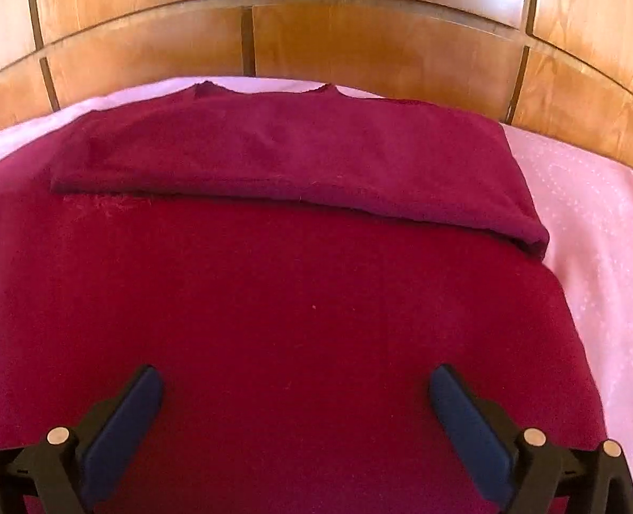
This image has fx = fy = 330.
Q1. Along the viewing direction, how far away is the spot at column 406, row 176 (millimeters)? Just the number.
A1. 183

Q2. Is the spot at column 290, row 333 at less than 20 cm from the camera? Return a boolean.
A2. True

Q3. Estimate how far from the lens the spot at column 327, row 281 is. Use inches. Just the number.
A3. 5.4

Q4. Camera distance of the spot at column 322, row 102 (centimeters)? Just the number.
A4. 23.6

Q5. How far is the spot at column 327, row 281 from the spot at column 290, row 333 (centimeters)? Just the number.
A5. 2.9

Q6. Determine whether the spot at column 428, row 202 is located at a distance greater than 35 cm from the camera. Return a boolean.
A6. False

